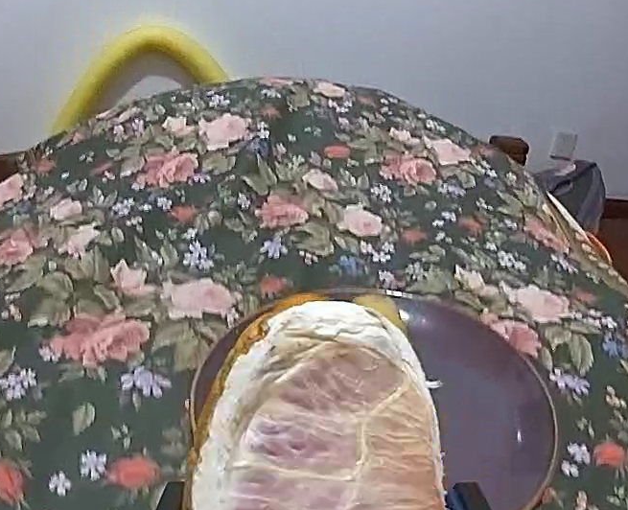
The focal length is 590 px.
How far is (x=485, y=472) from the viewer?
10.88 inches

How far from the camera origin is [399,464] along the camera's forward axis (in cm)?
10.0

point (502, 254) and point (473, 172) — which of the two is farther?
point (473, 172)

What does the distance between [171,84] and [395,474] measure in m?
1.464

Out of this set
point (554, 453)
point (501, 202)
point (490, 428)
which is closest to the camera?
point (554, 453)

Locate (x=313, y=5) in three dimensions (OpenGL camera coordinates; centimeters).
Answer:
(-0.5, 64.3, -141.8)

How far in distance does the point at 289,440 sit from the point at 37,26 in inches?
58.73

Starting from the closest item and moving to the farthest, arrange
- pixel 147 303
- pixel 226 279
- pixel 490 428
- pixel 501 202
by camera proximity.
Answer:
pixel 490 428
pixel 147 303
pixel 226 279
pixel 501 202

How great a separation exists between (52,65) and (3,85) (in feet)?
0.459

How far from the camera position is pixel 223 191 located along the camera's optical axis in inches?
20.21

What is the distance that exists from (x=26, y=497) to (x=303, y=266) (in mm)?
267

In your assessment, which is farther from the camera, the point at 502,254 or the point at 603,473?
the point at 502,254

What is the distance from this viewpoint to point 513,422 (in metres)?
0.302

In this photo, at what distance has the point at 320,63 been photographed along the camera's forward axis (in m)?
1.512

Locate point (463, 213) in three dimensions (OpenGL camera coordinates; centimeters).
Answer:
(14.1, 4.2, -54.8)

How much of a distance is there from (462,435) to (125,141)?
488mm

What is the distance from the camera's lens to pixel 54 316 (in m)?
0.350

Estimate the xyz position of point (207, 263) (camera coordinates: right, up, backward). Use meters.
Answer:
(-0.082, -0.005, -0.454)

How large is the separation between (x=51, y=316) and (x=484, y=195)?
1.428 ft

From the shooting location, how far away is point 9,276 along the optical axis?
454 mm

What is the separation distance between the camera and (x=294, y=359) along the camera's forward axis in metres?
0.103

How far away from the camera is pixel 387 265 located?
1.557 feet

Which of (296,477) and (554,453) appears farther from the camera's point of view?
(554,453)
